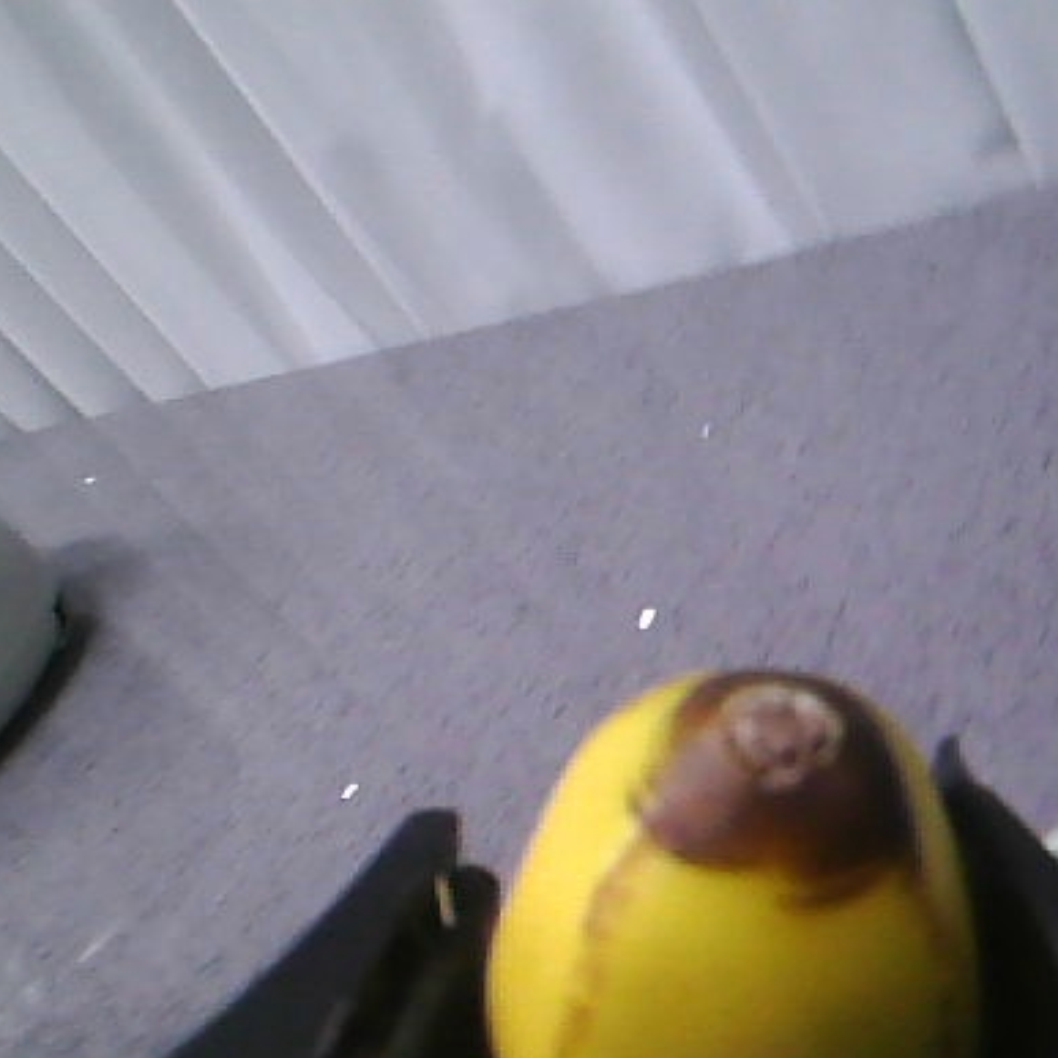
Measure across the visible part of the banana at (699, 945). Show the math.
Actual size ≈ 3.4 cm
Edge pixels: (493, 945), (974, 945)
Size in the image = 974 - 493 = 481 px
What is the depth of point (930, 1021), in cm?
9.0
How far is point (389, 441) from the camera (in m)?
0.821
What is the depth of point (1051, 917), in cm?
8.9
